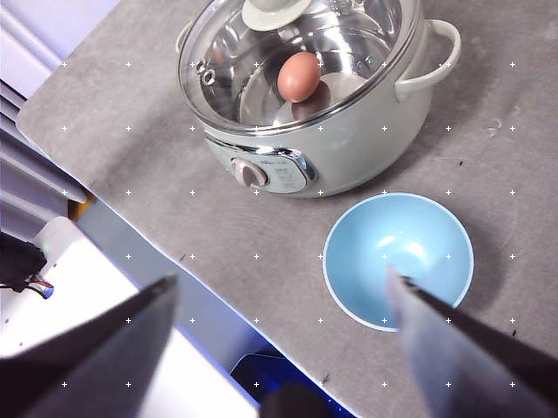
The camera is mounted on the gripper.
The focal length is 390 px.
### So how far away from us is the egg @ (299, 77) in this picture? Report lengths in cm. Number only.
41.4

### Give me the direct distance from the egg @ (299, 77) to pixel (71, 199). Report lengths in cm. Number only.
157.3

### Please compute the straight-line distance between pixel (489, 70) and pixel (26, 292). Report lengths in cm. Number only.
64.4

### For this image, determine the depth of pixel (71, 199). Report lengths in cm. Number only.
167.9

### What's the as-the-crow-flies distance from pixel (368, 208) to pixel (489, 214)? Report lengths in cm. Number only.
11.5

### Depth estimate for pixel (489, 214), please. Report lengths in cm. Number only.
36.9

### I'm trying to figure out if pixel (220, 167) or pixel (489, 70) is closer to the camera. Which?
pixel (489, 70)

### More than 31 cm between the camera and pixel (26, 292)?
Yes

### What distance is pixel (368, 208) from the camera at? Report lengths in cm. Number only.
36.0

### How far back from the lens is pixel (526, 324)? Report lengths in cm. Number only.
32.1

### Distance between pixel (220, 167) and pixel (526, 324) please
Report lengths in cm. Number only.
37.3

